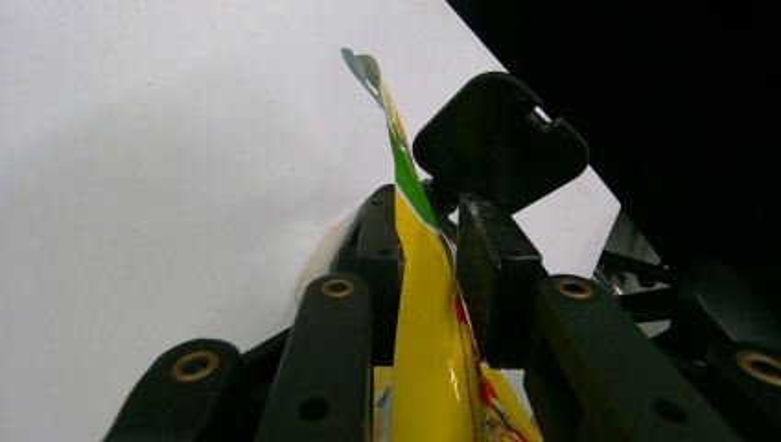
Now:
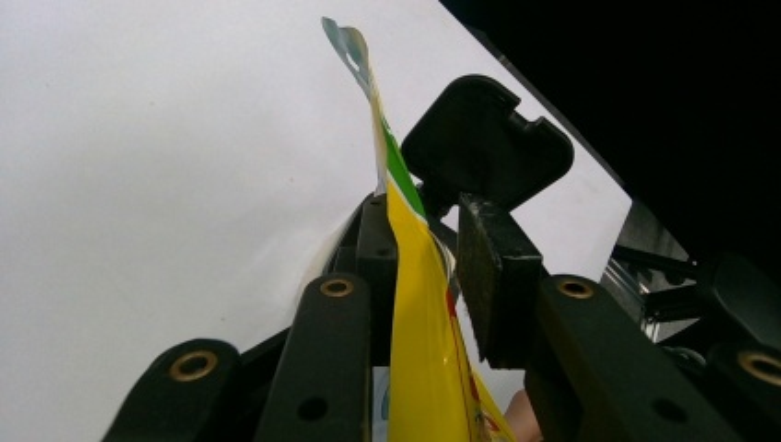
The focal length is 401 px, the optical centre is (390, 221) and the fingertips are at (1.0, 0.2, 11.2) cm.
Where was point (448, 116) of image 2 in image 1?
[465, 113]
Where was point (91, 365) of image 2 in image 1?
[84, 357]
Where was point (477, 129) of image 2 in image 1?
[494, 127]
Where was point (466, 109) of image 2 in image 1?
[484, 107]
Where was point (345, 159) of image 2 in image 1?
[347, 151]
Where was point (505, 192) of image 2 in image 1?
[517, 192]
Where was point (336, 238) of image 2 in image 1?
[338, 233]
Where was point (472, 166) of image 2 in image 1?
[485, 164]
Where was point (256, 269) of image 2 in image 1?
[256, 261]
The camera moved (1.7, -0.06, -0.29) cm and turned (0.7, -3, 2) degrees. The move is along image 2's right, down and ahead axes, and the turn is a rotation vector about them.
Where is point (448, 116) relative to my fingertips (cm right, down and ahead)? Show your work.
Match in image 1: (465, 113)
Lens distortion: small
Corrected for the turn = (465, 113) rotated by (-0.7, 3, -2) degrees = (483, 114)
Parallax in x = 483 - 448 = 35 px
Pixels from centre = 483 - 390 = 93 px
Depth = (focal length * move right - pixels from centre * move ahead) / parallax = (401 * 1.7 - 93 * (-0.29)) / 35 = (681.7 - (-26.97)) / 35 = 708.67 / 35 = 20.2 cm
Right of the camera = (x - centre x) * depth / focal length = (448 - 390) * 20.2 / 401 = 2.9 cm
Down from the camera = (y - centre y) * depth / focal length = (116 - 221) * 20.2 / 401 = -5.3 cm
From the fingertips = (right, down, depth) - fingertips = (2.9, -5.3, 20.2) - (1.0, 0.2, 11.2) = (1.9, -5.5, 9.0) cm
Would closing now pinch that exact spot? no
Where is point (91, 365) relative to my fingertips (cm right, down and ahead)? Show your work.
Match in image 1: (84, 357)
Lens distortion: small
Corrected for the turn = (84, 357) rotated by (-0.7, 3, -2) degrees = (120, 367)
Parallax in x = 120 - 91 = 29 px
Pixels from centre = 120 - 390 = -270 px
Depth = (focal length * move right - pixels from centre * move ahead) / parallax = (401 * 1.7 - (-270) * (-0.29)) / 29 = (681.7 - 78.3) / 29 = 603.4 / 29 = 20.8 cm
Right of the camera: about -15.7 cm
Down from the camera: about 7.6 cm
From the fingertips = (right, down, depth) - fingertips = (-15.7, 7.6, 20.8) - (1.0, 0.2, 11.2) = (-16.7, 7.4, 9.6) cm
Would closing now pinch that exact spot? no
